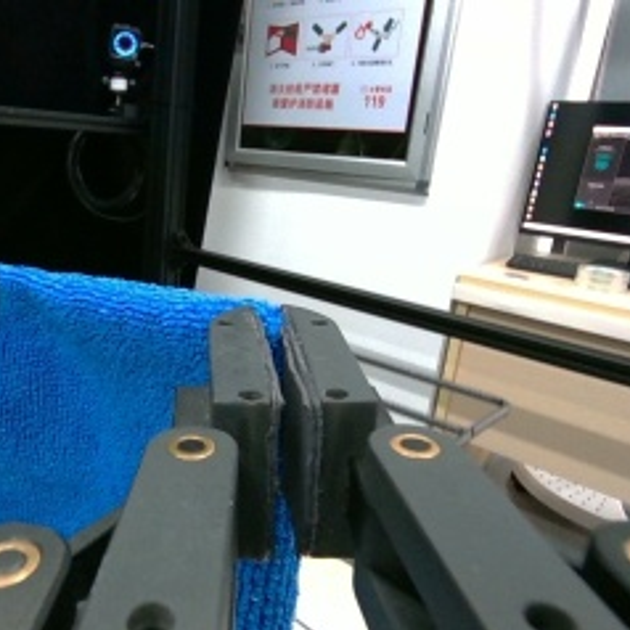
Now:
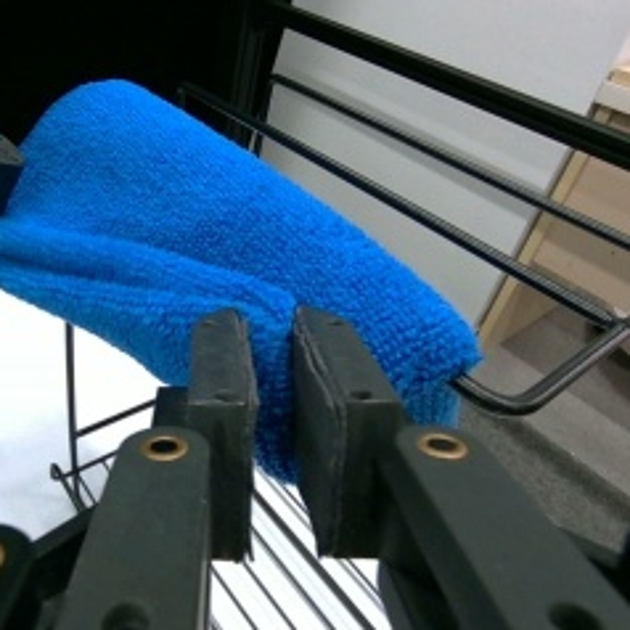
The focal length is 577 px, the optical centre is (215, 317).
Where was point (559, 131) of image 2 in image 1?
[429, 323]
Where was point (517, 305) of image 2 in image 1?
hidden
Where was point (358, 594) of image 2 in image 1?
out of view
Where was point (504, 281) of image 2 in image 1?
hidden
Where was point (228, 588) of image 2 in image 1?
out of view
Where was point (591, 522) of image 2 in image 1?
out of view
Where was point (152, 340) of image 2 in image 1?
moved
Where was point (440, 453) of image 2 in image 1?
on the gripper
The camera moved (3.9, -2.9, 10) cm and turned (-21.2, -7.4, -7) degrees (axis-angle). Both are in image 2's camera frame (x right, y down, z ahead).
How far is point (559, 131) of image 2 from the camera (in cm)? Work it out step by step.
Same point in image 1: (429, 323)
Lens distortion: small
Without the rotation = (429, 323) rotated by (21.2, 7.4, 7) degrees = (547, 129)
Disparity in x = 547 − 559 = -12 px
Pixels from centre = 547 − 215 = 332 px
Depth = (focal length × move right − pixels from centre × move ahead) / disparity = (577 × 3.9 − 332 × 10) / (-12) = (2250.3 − 3320) / (-12) = -1069.7 / (-12) = 89.1 cm
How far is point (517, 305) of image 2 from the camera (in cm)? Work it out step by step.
Same point in image 1: hidden, so can't triangulate
Estimated depth ≈ 146.5 cm
